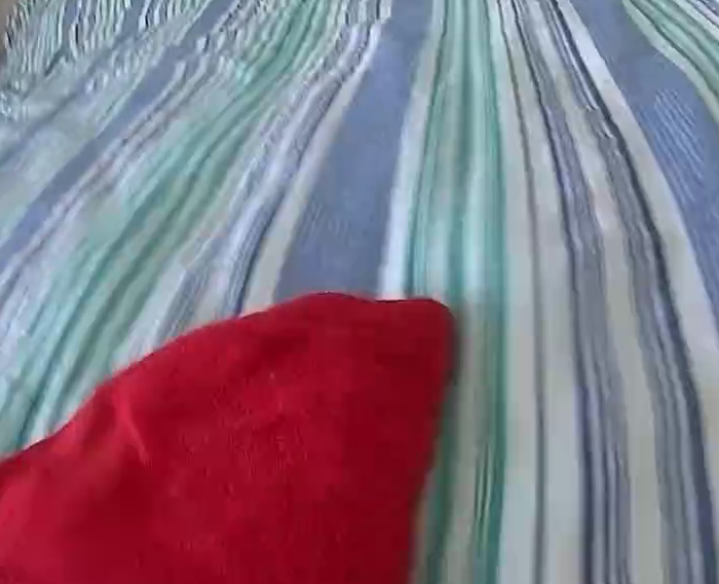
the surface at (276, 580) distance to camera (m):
0.174
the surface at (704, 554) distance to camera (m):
0.164
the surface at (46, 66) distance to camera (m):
1.167
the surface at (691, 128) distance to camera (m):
0.347
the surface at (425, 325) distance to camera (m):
0.249
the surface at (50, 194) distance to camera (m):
0.562
